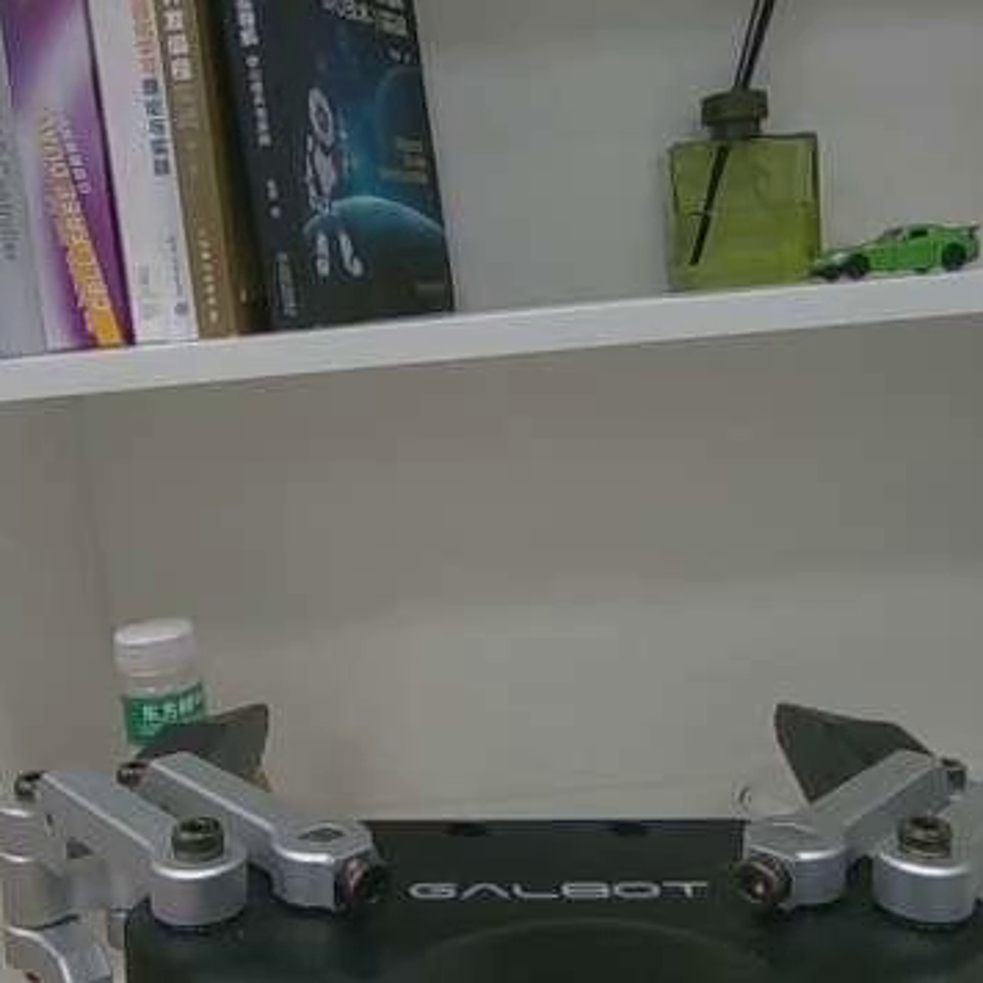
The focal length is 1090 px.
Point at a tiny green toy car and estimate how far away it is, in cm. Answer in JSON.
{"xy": [909, 247], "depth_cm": 50.2}
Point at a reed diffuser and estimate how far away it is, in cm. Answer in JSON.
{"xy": [744, 183], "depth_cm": 66.1}
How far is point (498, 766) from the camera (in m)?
0.77
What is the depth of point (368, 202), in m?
0.59
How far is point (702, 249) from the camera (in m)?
0.67
